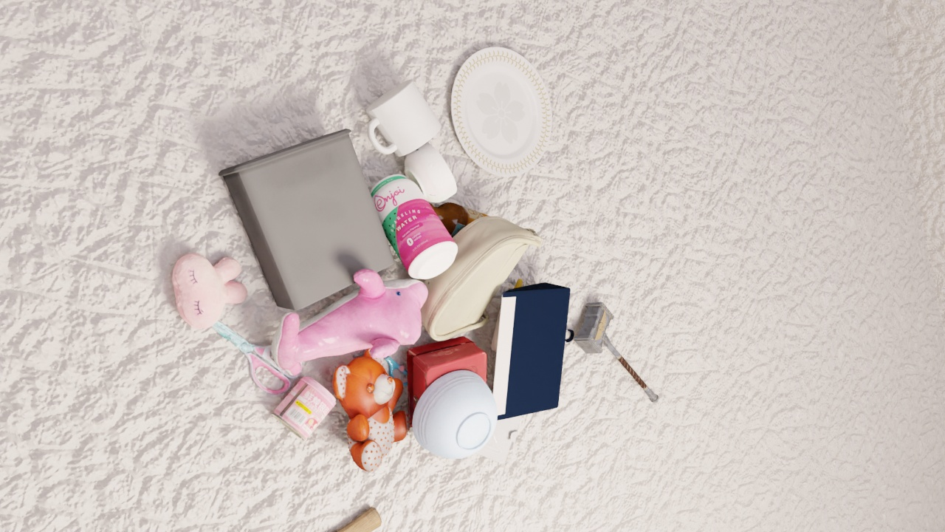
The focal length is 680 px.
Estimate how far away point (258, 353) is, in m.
1.014
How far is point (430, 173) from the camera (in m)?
1.117
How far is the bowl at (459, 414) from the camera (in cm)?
110.7
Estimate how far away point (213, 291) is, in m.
0.943
